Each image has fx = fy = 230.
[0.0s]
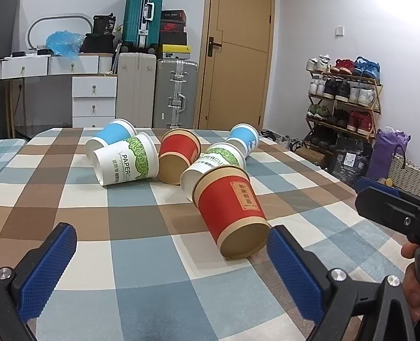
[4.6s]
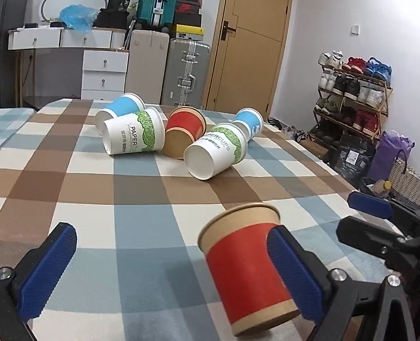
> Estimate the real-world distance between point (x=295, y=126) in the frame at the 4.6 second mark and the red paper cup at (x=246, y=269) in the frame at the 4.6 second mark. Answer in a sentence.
It's about 302.5 cm.
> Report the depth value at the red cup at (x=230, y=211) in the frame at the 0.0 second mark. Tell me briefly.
23.9 cm.
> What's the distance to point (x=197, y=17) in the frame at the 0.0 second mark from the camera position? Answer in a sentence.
That's 230.8 cm.
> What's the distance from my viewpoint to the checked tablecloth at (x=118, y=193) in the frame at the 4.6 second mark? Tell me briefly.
28.8 cm.
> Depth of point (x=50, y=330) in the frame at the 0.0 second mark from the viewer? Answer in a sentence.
It's 11.5 cm away.
